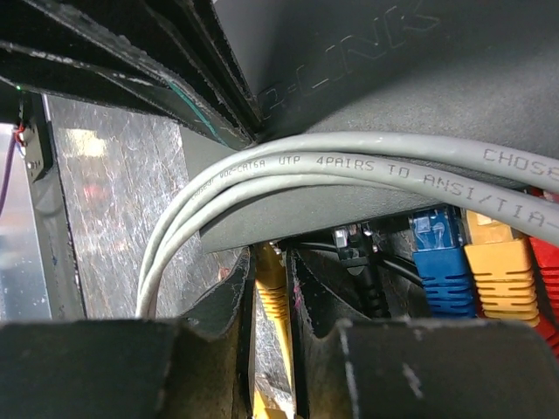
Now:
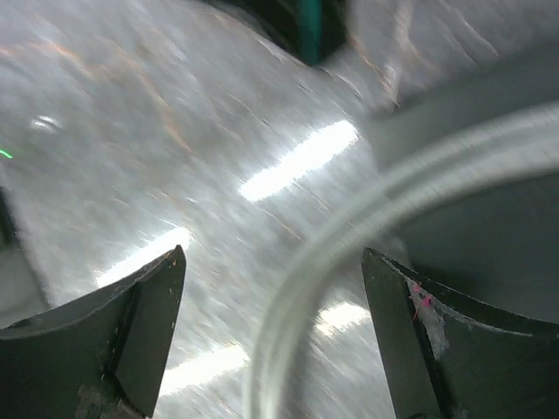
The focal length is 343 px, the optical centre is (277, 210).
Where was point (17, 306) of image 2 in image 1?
[54, 212]
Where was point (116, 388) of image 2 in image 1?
on the gripper
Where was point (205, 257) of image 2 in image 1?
[134, 196]
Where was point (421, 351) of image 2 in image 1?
on the gripper
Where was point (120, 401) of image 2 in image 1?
on the gripper
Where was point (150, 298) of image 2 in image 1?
on the gripper
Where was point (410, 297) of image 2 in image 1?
on the gripper
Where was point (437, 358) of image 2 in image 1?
on the gripper
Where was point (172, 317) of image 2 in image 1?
on the gripper
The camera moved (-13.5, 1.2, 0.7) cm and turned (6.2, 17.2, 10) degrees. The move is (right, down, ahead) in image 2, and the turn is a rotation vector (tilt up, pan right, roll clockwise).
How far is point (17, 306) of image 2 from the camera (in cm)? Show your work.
In image 1: (54, 212)
Lens distortion: small
Corrected for the turn = (54, 212) rotated by (-6.2, -17.2, -10) degrees = (-131, 319)
Shift in x = -131 - 17 = -148 px
Pixels from centre = -131 - 277 = -408 px
Depth = (focal length × move right - pixels from centre × move ahead) / shift = (343 × (-13.5) - (-408) × 0.7) / (-148) = (-4630.5 - (-285.6)) / (-148) = -4344.9 / (-148) = 29.4 cm
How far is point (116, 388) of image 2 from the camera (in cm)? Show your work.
In image 1: it moves with the camera, so can't triangulate
Depth ≈ 8.5 cm
